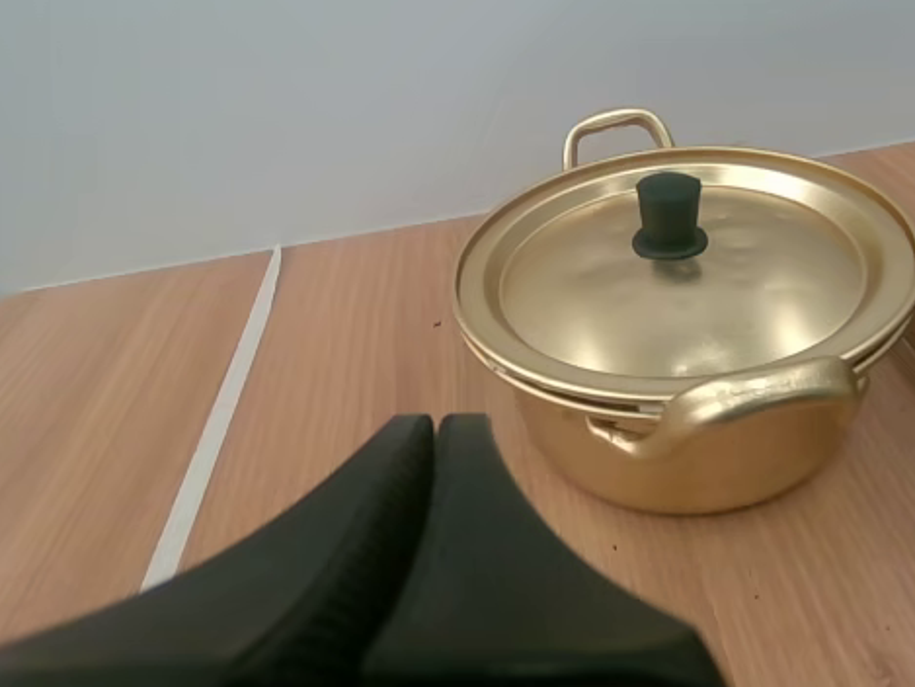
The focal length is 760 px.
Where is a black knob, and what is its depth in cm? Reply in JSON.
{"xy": [672, 213], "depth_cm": 26.8}
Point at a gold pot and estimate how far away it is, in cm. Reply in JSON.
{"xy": [691, 330], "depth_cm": 24.5}
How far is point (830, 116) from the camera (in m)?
0.48
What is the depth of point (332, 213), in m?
0.49
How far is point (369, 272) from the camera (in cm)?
45.9
